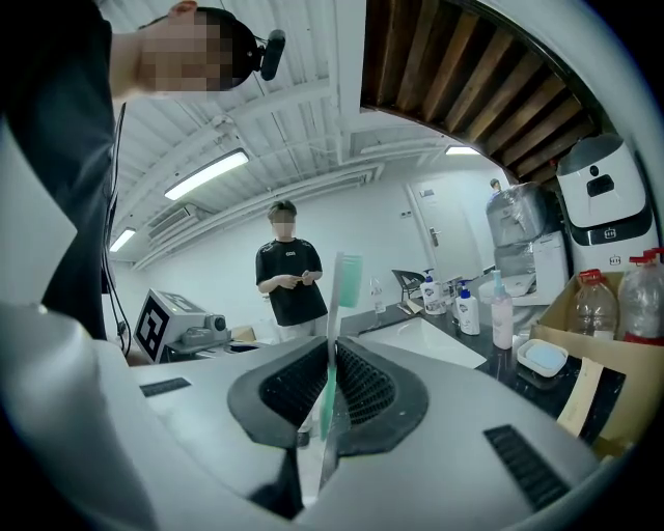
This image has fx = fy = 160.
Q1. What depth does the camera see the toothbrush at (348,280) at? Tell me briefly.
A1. The range from the camera to the toothbrush at (348,280) is 11.0 cm.

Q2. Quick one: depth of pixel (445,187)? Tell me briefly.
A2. Pixel (445,187) appears at a camera distance of 250.6 cm.

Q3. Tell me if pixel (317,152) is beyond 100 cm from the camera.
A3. yes

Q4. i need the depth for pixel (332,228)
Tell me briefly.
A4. The range from the camera to pixel (332,228) is 255.7 cm.

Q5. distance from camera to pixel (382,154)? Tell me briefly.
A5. Seen from the camera, pixel (382,154) lies at a depth of 194.9 cm.

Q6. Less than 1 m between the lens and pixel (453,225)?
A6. no

